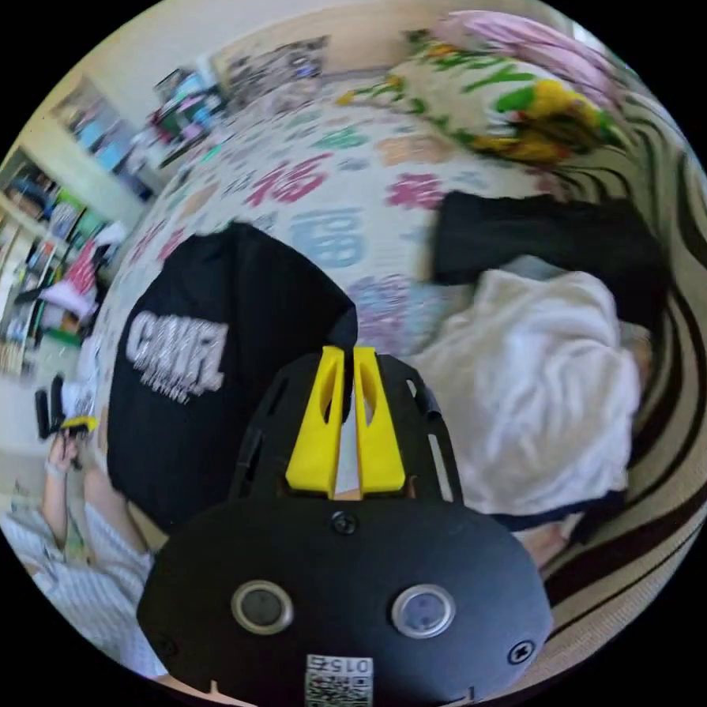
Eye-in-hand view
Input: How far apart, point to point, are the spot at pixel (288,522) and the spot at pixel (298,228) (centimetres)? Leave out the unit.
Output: 42.2
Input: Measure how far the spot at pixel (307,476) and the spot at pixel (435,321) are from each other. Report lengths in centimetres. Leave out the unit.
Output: 26.1
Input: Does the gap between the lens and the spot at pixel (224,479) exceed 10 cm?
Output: yes
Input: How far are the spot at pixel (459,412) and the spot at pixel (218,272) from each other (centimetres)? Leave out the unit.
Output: 45.1
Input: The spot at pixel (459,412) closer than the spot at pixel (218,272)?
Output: yes
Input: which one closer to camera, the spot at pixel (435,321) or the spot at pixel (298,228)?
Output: spot at pixel (435,321)
